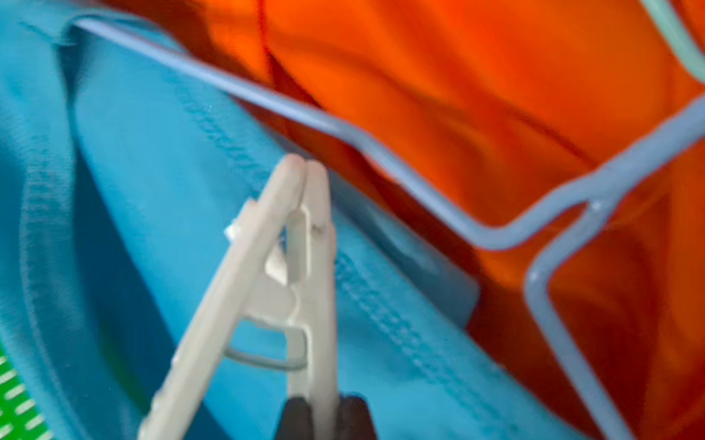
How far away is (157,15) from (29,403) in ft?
0.549

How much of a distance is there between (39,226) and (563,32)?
0.490ft

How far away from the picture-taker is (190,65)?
0.439 ft

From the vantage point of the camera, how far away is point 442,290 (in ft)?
0.451

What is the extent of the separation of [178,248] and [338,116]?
0.182 ft

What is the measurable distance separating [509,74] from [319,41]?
0.141 ft

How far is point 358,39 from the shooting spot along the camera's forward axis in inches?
4.82

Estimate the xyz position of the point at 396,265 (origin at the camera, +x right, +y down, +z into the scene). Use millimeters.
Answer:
(9, 8, 134)

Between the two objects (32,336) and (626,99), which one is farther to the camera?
(32,336)

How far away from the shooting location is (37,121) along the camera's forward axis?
0.162 meters

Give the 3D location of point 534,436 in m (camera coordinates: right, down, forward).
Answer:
(0.036, 0.038, 0.127)

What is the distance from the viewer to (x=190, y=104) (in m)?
0.143

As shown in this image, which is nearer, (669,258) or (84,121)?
(669,258)

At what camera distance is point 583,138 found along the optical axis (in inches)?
4.78

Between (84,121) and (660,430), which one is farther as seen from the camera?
(84,121)

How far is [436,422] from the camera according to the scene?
13.3 cm

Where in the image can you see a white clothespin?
(228,318)

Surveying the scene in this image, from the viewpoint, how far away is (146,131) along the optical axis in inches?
5.93
